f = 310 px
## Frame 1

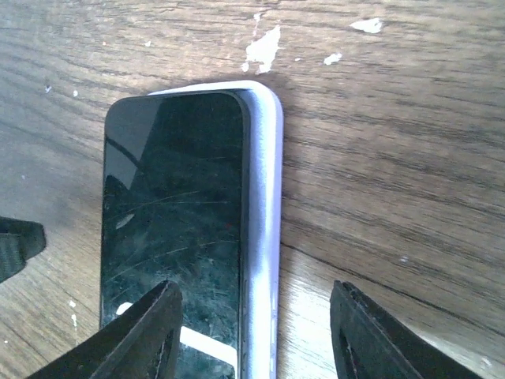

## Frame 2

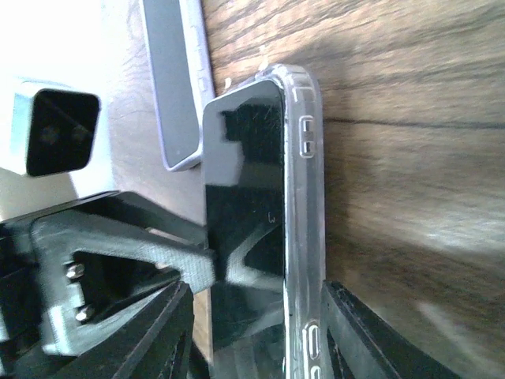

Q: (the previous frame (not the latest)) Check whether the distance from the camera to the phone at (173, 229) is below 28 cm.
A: yep
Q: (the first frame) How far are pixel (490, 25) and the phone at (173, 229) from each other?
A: 13.6 cm
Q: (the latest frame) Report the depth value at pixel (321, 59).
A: It's about 10.3 cm away.
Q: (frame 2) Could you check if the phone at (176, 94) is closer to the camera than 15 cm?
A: nope
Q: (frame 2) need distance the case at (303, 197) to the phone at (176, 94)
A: Around 13.3 cm.
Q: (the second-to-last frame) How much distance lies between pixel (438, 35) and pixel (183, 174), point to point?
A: Somewhere around 10.8 cm.
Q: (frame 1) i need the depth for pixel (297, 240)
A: Close to 12.9 cm.
